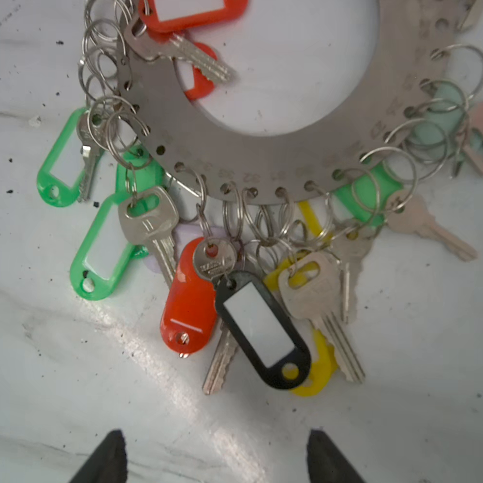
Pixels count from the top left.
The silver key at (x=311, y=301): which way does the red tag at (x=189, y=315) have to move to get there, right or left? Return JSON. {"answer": "right"}
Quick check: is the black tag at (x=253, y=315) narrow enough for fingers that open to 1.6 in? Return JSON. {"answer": true}
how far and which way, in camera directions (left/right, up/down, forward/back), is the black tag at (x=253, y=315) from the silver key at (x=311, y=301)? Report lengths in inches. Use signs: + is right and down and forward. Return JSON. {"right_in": -1, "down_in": 0, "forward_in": 0}
